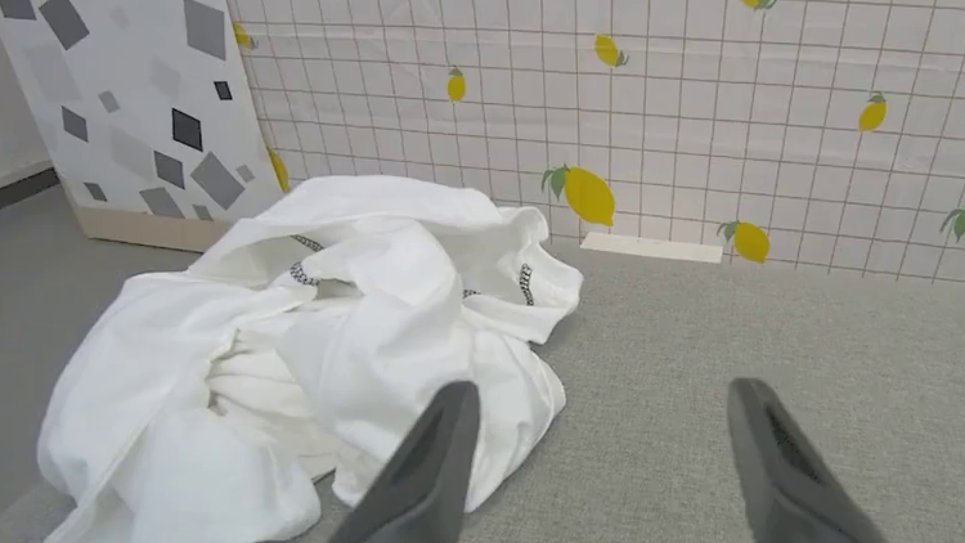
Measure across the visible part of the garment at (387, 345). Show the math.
Real span ≈ 25.8 cm
Endpoints: (44, 420), (577, 304)
Apparent span = √((577 − 44)² + (420 − 304)²) = 545 px
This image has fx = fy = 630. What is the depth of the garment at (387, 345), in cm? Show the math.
Depth = focal length × real span / apparent span = 630 × 25.8 / 545 = 29.8 cm
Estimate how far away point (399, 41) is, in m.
0.934
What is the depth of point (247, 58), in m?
1.008
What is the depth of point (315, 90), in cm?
101.4
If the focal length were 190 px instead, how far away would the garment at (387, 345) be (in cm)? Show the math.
Depth = focal length × real span / apparent span = 190 × 25.8 / 545 = 9.0 cm
